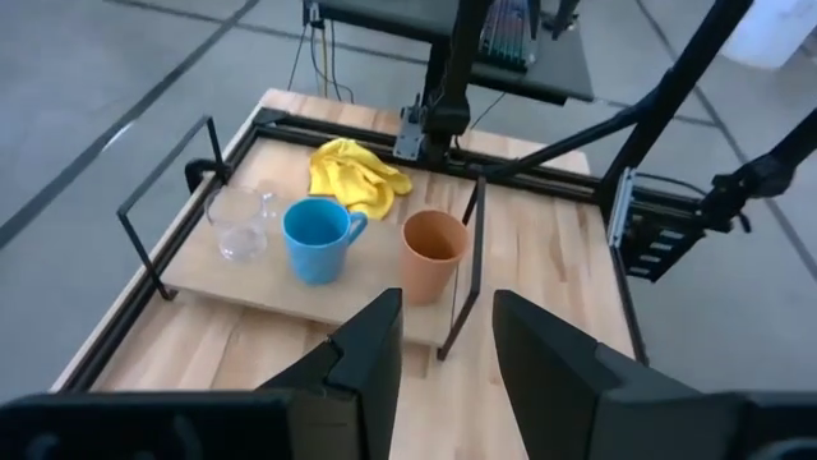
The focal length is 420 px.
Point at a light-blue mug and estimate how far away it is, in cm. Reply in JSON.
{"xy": [322, 231], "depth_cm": 60.5}
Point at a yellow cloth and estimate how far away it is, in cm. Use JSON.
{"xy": [350, 174], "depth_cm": 77.0}
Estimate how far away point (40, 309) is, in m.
1.41
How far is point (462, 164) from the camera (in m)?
0.87
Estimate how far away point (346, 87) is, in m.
2.53
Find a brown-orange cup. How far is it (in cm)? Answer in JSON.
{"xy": [435, 231], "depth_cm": 57.7}
